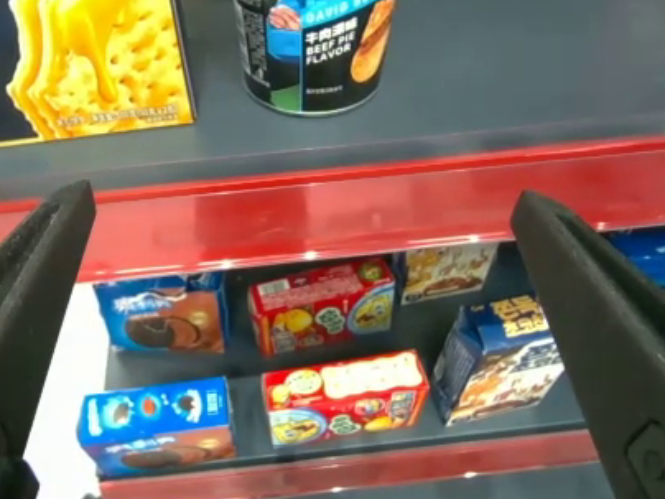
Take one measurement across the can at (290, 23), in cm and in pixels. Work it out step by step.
True size ≈ 6.9 cm
Endpoints: (237, 23), (389, 23)
Size in pixels = 389 - 237 = 152 px
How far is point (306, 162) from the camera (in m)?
0.26
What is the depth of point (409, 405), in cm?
54.8
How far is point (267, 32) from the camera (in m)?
0.24
